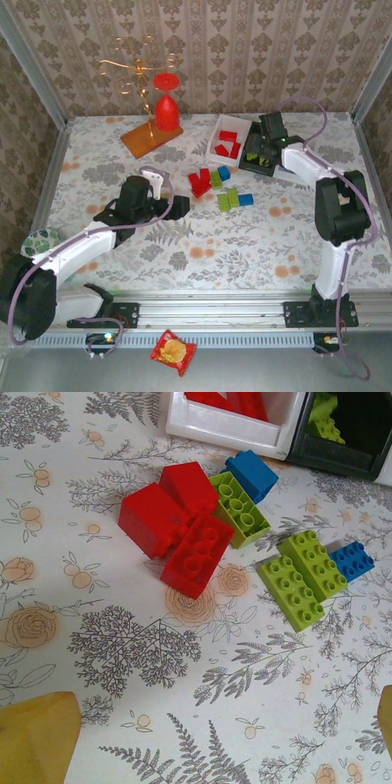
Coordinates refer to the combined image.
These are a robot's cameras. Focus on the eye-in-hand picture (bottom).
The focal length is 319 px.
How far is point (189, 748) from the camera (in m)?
0.200
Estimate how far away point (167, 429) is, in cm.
27.1
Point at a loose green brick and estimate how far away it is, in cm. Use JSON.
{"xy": [240, 510], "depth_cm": 26.9}
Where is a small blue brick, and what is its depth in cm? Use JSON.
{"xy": [353, 559], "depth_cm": 30.2}
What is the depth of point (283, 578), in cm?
26.7
